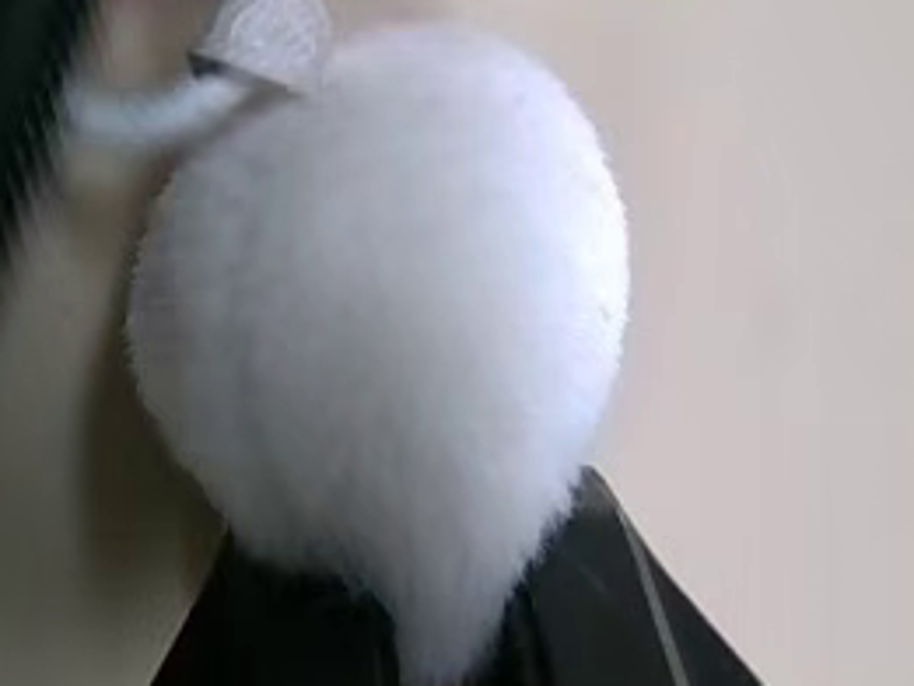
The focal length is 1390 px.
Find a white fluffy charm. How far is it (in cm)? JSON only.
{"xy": [372, 302], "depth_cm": 7.0}
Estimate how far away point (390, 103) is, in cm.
7.7
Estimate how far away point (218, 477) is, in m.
0.075
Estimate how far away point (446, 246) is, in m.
0.071
